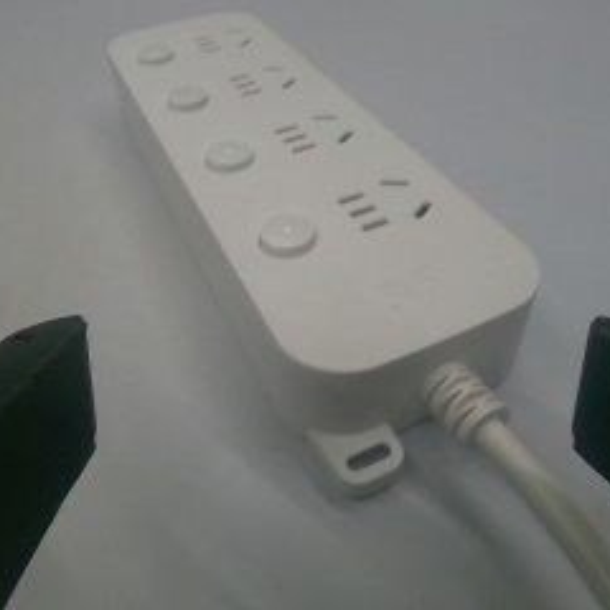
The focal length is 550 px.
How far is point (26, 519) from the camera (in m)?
0.07
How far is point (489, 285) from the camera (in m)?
0.13
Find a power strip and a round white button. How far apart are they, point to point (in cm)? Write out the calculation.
Power strip: at (372, 275), depth: about 13.1 cm
Round white button: at (288, 232), depth: about 14.1 cm
Offset across the image: about 2.3 cm
Depth offset = 14.1 - 13.1 = 1.0 cm
Straight-line distance = sqrt(offset across the image^2 + depth offset^2) = sqrt(2.3^2 + 1.0^2) = 2.5 cm
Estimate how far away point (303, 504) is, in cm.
12.7
